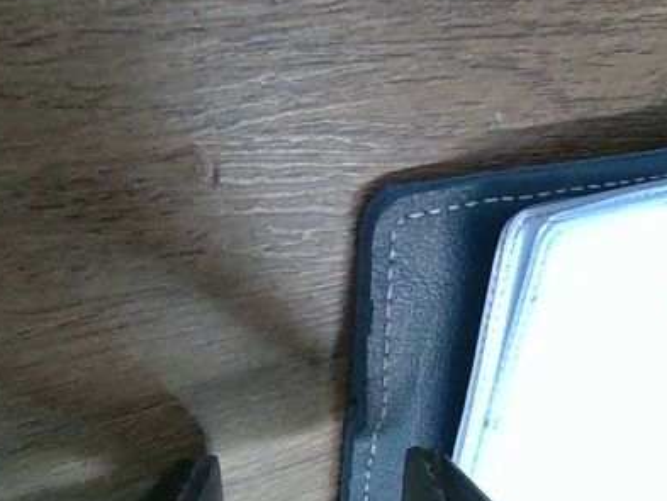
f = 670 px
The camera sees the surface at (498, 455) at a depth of 11.0 cm.
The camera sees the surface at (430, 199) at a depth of 8.7 cm.
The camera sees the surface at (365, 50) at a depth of 7.6 cm.
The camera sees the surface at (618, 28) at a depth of 9.5 cm.
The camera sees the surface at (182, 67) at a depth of 6.7 cm.
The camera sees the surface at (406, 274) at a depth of 9.1 cm.
